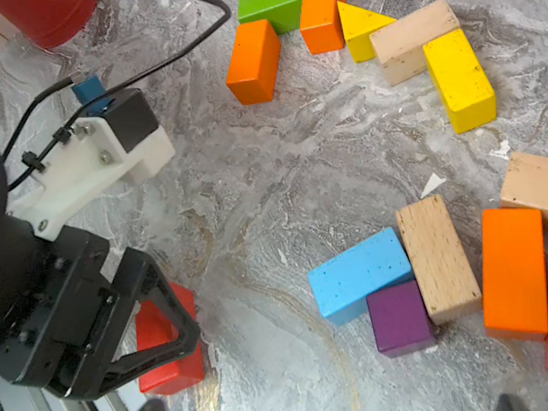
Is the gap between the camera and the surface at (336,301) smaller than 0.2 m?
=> no
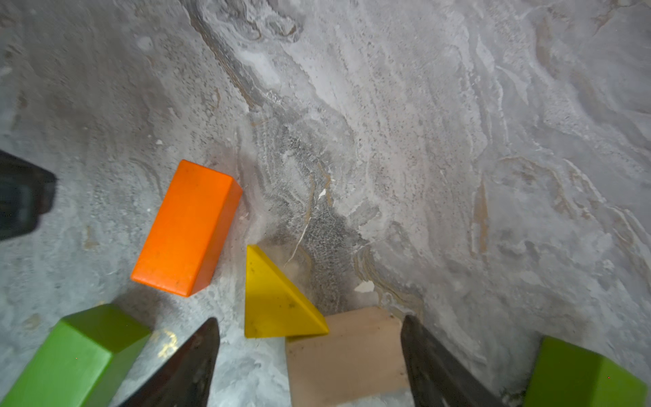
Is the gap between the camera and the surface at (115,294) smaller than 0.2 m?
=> yes
